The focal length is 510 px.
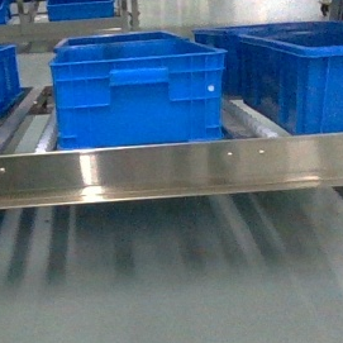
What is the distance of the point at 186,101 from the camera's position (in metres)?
0.964

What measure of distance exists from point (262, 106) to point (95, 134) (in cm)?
44.8

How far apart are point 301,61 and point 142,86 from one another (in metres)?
0.289

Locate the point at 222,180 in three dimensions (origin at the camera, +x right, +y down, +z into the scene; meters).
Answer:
(0.091, 0.018, 0.954)

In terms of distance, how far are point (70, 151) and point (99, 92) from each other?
12.5cm

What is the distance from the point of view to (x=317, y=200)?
1461 millimetres

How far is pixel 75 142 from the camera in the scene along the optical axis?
0.957 meters

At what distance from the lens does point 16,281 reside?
111.6cm

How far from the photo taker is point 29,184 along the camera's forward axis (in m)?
0.896

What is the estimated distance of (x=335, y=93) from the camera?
982mm

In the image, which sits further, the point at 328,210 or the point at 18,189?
the point at 328,210

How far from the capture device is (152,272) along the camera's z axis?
114.7 centimetres

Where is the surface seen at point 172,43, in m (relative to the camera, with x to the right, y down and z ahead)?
(-0.001, -0.316, 1.323)

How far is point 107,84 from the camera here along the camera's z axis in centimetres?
92.8

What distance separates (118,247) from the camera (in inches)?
48.76

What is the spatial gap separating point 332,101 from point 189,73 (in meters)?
0.268

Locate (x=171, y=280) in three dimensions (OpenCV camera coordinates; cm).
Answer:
(0.0, 24.4, 112.4)

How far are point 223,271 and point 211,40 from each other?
0.693 metres

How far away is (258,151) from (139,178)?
8.61 inches

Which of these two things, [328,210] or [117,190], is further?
[328,210]
